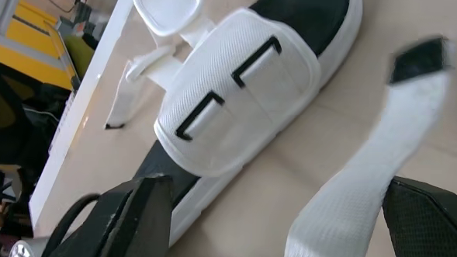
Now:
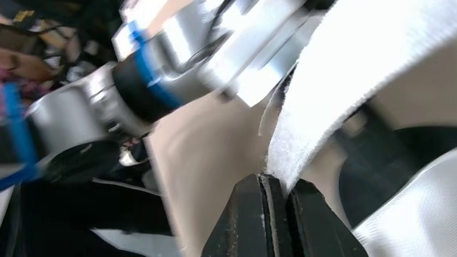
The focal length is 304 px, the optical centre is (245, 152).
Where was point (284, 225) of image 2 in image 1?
on the gripper
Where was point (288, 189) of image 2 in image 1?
moved
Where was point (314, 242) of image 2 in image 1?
on the gripper
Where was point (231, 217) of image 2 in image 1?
on the gripper
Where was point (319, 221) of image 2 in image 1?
on the gripper
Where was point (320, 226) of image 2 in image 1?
on the gripper
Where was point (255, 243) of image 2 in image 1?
on the gripper
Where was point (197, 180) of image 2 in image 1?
out of view
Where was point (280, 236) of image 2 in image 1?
on the gripper
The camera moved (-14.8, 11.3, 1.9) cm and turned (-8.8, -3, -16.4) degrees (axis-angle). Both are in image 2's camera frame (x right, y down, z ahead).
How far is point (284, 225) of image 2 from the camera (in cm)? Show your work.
In image 1: it moves with the camera, so can't triangulate
Depth by eye: about 6.6 cm
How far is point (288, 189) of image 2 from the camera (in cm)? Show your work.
In image 1: it moved, so can't triangulate
Depth by eye: about 7.5 cm
